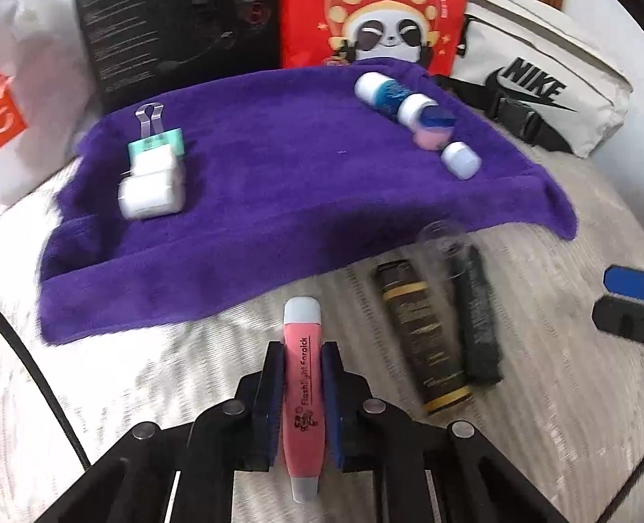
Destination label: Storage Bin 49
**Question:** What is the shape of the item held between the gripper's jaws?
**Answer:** It is long and slender, with a narrower tip at one end.

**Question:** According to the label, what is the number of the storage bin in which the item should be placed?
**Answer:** Bin 49

**Question:** Checking: how far is the pink tube at <302, 388> from my camera right now (cm)? Answer in a sentence.
**Answer:** Measured from the camera, the pink tube at <302, 388> is 10.8cm away.

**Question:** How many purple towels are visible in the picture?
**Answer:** One purple towel

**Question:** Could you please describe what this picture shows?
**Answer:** A black gripper holds a pink tube above a light textured fabric surface, with a purple towel, small cosmetic-like items, bags and boxes around it.

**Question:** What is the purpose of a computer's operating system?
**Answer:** It manages the computer's hardware and allows other programs to run.

**Question:** How far does the black tube at <474, 317> sit from the pink tube at <302, 388> (cm)? Answer in a sentence.
**Answer:** The distance separating the pink tube at <302, 388> and the black tube at <474, 317> is roughly 9.0cm.

